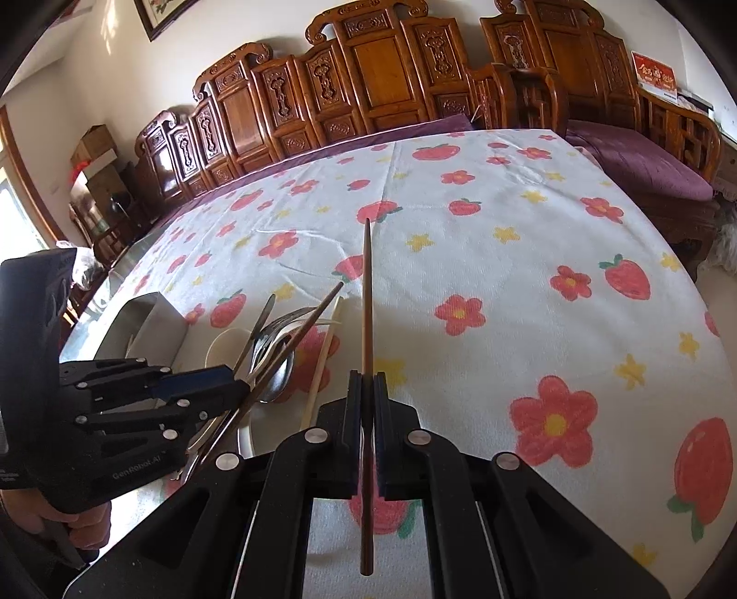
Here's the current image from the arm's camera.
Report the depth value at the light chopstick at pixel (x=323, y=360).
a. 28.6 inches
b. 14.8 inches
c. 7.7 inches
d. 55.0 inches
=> c. 7.7 inches
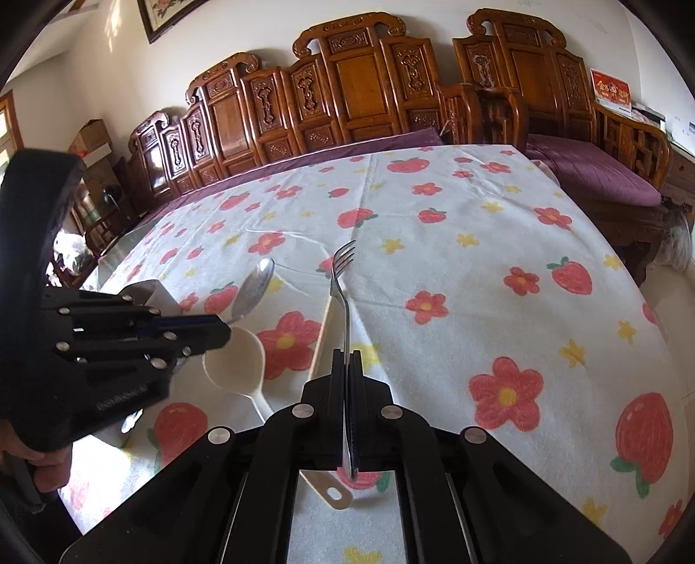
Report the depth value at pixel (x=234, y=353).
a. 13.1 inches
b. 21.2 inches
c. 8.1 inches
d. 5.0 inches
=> c. 8.1 inches
